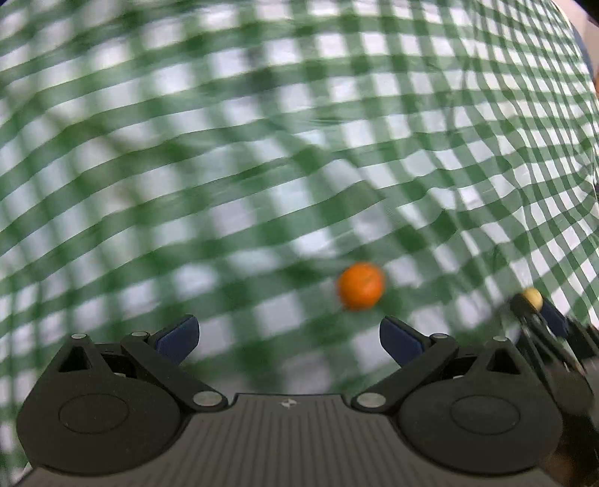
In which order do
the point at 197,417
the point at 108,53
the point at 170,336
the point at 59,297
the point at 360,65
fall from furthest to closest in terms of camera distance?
1. the point at 360,65
2. the point at 59,297
3. the point at 108,53
4. the point at 170,336
5. the point at 197,417

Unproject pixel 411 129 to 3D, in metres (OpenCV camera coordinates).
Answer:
(0.155, -0.155, 0.311)

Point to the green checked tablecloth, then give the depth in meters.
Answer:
[262,150], 0.269 meters

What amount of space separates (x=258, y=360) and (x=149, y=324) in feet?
0.34

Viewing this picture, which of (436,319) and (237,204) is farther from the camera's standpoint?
(237,204)

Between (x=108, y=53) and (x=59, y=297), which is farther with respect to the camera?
(x=59, y=297)

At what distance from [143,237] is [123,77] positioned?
172 millimetres

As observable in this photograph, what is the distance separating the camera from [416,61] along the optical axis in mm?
285

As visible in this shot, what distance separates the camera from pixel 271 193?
0.899 feet

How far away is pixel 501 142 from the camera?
0.984ft

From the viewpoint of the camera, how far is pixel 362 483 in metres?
0.03

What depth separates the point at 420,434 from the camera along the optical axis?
0.144ft

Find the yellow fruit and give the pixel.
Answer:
(532, 298)

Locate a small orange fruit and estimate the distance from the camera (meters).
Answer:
[360,286], 0.213 meters

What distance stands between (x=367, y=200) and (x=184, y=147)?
18.5cm

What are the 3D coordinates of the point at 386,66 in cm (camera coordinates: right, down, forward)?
(12.2, -23.4, 28.4)

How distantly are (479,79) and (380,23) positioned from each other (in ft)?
0.64

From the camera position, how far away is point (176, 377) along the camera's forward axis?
0.219 feet

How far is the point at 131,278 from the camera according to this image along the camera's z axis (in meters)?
0.24

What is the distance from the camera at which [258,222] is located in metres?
0.27
